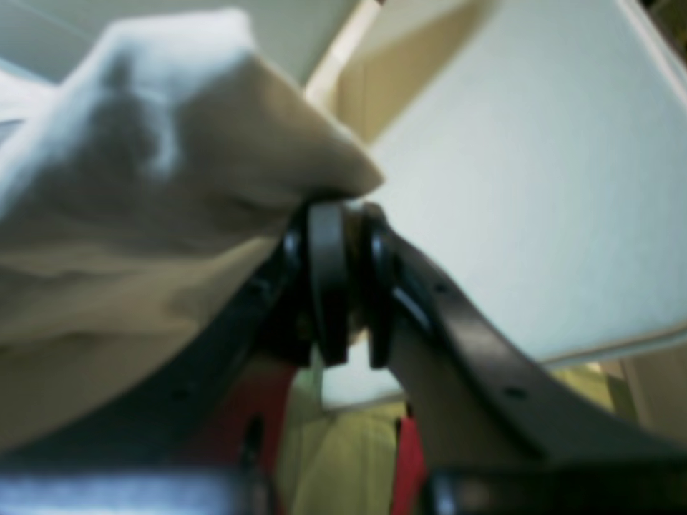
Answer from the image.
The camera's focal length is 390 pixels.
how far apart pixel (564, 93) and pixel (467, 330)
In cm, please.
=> 32.7
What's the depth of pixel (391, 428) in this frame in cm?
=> 57.4
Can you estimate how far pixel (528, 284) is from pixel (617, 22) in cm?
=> 20.8
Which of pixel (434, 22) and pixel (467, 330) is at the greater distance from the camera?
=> pixel (434, 22)
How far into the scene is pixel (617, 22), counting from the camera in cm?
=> 28.8
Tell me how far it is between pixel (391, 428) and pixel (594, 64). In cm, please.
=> 50.4
